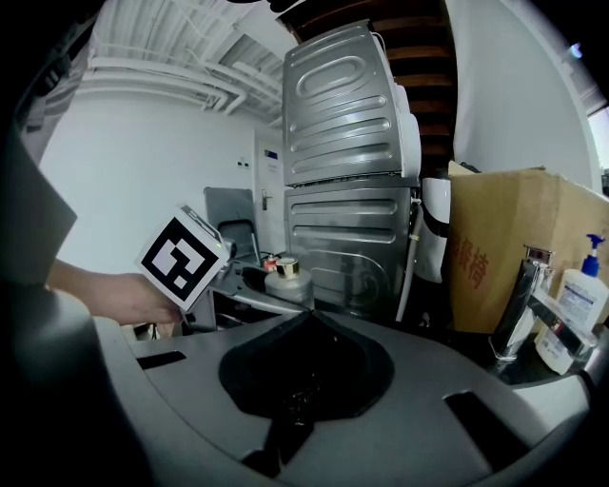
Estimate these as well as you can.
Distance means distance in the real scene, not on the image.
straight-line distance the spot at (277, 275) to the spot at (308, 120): 59.8cm
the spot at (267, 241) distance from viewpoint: 230.3cm
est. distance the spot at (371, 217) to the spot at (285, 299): 38.9cm
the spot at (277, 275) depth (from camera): 18.3cm
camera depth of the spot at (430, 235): 81.5cm
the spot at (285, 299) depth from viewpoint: 16.2cm
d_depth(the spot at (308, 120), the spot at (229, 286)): 34.1cm
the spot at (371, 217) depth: 44.0cm
